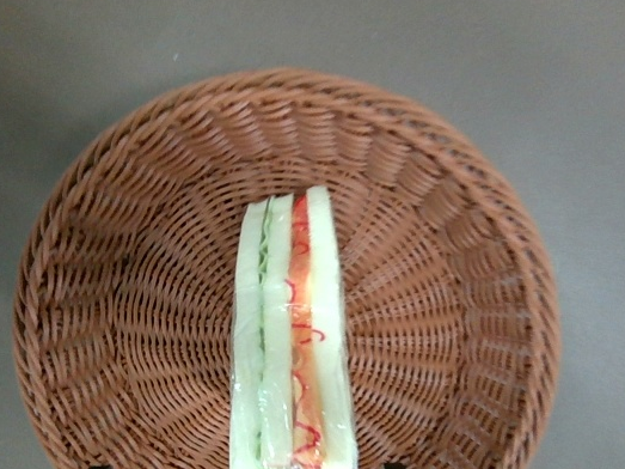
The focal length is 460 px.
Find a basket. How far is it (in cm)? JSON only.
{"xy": [108, 308], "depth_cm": 28.2}
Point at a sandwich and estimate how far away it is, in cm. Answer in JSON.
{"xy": [290, 345], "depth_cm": 20.3}
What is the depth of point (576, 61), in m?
0.265
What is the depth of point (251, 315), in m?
0.215
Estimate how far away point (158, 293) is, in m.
0.282
